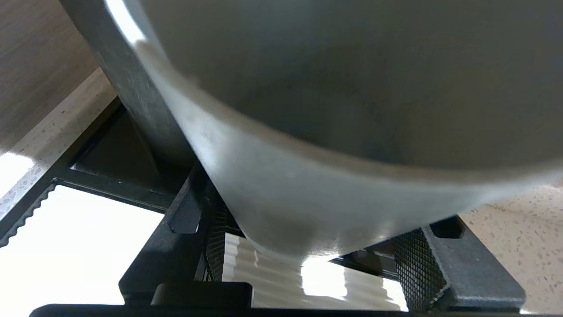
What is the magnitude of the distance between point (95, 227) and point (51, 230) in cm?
2.0

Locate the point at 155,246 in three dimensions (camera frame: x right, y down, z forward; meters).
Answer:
(-0.036, 0.023, 0.081)

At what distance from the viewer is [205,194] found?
99mm

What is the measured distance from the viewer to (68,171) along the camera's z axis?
15.5 centimetres

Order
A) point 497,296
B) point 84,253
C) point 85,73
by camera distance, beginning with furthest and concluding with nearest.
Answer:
point 85,73 > point 84,253 > point 497,296

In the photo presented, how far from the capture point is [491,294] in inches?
2.80

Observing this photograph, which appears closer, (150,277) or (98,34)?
(150,277)

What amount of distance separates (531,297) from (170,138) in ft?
0.844

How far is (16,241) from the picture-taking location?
0.433ft

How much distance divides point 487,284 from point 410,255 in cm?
2.3

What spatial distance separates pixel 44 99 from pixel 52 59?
29 mm

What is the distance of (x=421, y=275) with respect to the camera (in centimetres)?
8.6

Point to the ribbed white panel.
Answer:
(264, 273)

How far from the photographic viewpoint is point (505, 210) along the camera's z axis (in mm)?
232

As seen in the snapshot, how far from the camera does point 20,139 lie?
0.638 ft

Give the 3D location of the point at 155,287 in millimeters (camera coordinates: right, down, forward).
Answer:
(-31, 31, 71)

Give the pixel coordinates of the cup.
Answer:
(352, 110)

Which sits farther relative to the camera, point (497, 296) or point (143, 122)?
point (143, 122)

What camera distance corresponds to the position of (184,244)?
0.268ft
